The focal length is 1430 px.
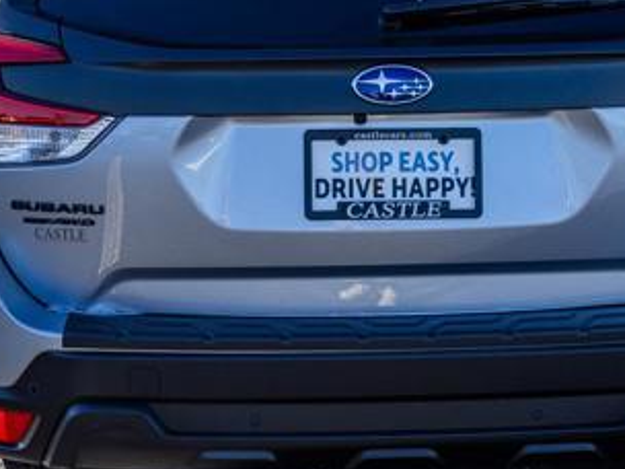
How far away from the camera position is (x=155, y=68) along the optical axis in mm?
2897

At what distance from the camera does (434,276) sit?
9.62 feet

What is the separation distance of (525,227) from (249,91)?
0.62 meters

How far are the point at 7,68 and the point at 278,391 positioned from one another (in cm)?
88

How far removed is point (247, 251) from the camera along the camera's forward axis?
2.92 meters

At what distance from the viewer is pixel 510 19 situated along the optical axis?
2934 millimetres

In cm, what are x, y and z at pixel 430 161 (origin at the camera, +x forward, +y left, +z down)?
(289, -24, -15)

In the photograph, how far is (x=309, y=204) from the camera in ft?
9.51

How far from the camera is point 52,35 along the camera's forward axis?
298 centimetres

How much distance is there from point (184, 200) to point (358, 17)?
0.52 metres

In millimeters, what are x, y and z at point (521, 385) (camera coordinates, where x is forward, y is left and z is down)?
(2902, -425, 308)

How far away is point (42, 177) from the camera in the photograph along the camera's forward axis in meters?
2.99

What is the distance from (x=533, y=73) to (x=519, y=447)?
31.0 inches

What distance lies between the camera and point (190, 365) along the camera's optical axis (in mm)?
2897

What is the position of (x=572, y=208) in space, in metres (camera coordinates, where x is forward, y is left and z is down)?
(2.91, -0.53, -0.05)

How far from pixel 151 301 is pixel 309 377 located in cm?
37

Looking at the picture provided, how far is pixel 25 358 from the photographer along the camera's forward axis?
301 centimetres

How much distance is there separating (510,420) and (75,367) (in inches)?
35.6
